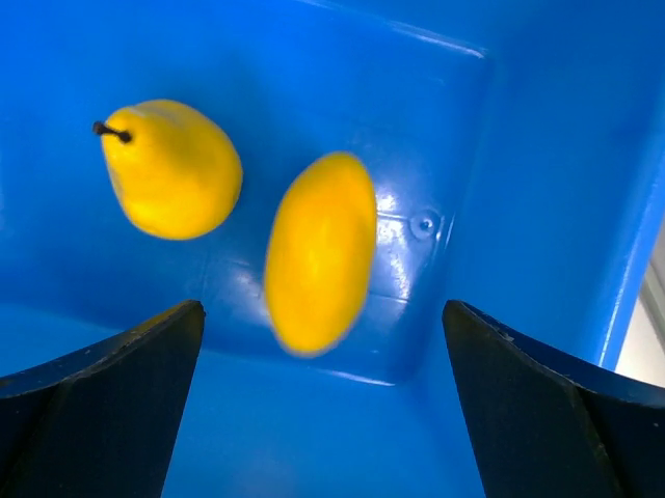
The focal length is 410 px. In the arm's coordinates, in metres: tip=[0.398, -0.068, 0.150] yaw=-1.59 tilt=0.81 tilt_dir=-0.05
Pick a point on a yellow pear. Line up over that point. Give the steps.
Yellow pear: pixel (171, 161)
Going straight down, the gripper lands at: (318, 285)
Gap right in the picture ≈ -0.071 m
Gap up in the picture ≈ 0.061 m
Picture right, in the arm's axes = (cos(yaw), sin(yaw)) = (cos(-1.59), sin(-1.59)) = (-0.019, -1.000)
Picture up, in the arm's axes = (-sin(yaw), cos(yaw)) = (1.000, -0.019)
Move = gap right × picture right + gap up × picture up = -0.071 × (-0.019, -1.000) + 0.061 × (1.000, -0.019) = (0.062, 0.070) m
Goal = tip + move = (0.398, -0.068) + (0.062, 0.070) = (0.460, 0.002) m
Distance to move = √(0.062² + 0.070²) = 0.094 m
Lined up to begin with (within 0.02 m)? 0.094 ≥ 0.02, so no
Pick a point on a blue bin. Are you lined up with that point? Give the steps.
Blue bin: pixel (502, 121)
Going straight down, the gripper lands at: (318, 285)
Gap right in the picture ≈ 0.116 m
Gap up in the picture ≈ 0.098 m
Picture right, in the arm's axes = (cos(yaw), sin(yaw)) = (cos(-1.59), sin(-1.59)) = (-0.019, -1.000)
Picture up, in the arm's axes = (-sin(yaw), cos(yaw)) = (1.000, -0.019)
Move = gap right × picture right + gap up × picture up = 0.116 × (-0.019, -1.000) + 0.098 × (1.000, -0.019) = (0.096, -0.118) m
Goal = tip + move = (0.398, -0.068) + (0.096, -0.118) = (0.494, -0.186) m
Distance to move = √(0.096² + (-0.118)²) = 0.152 m
Lined up (within 0.02 m)? 0.152 ≥ 0.02, so no
